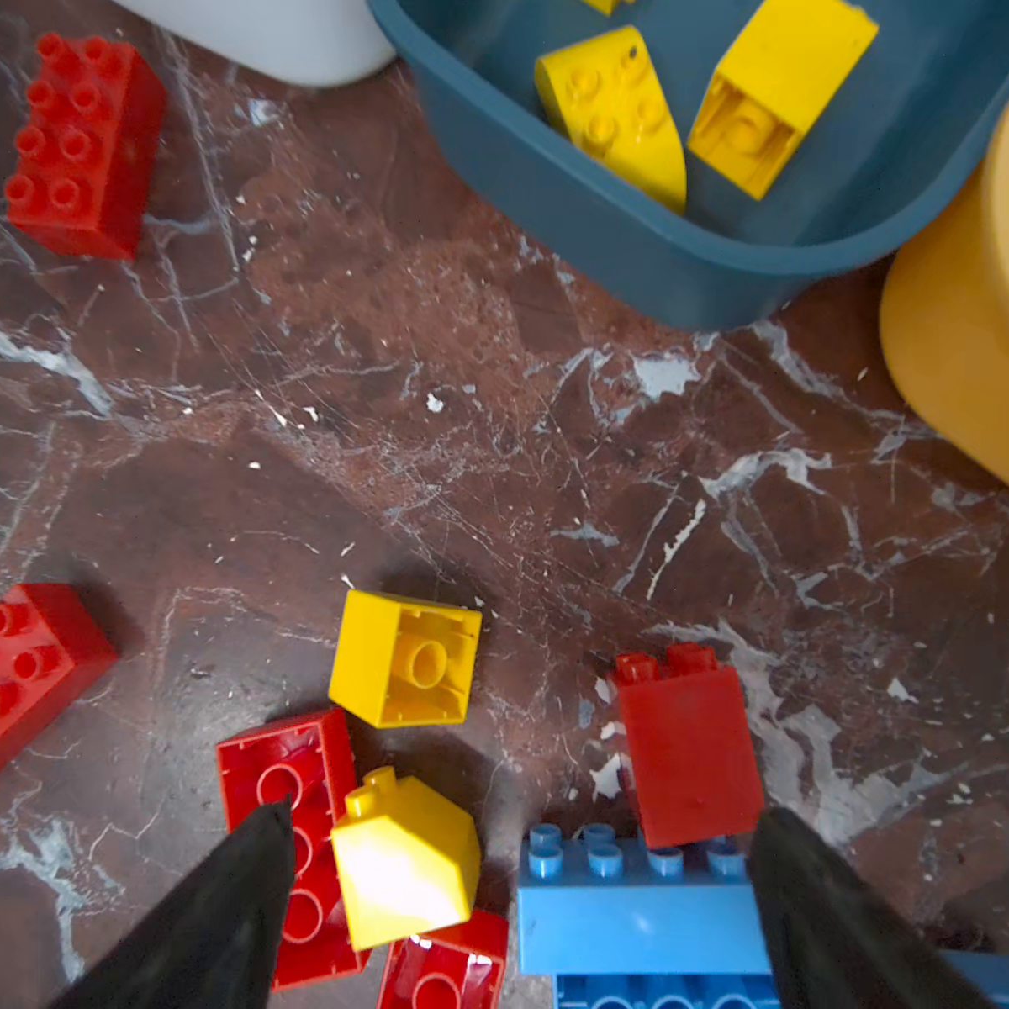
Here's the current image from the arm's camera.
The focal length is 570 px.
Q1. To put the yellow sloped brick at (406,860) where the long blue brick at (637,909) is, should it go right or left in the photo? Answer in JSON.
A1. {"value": "right"}

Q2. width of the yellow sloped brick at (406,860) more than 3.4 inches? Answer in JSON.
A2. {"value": false}

